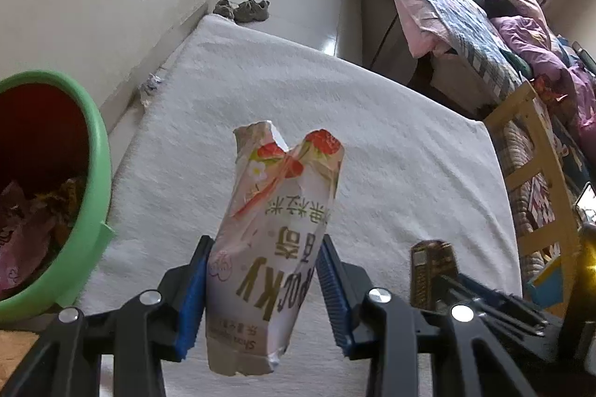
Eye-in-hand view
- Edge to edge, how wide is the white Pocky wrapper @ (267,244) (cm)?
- It measures about 3.8 cm.
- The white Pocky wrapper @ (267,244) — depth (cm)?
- It's about 9.1 cm away.
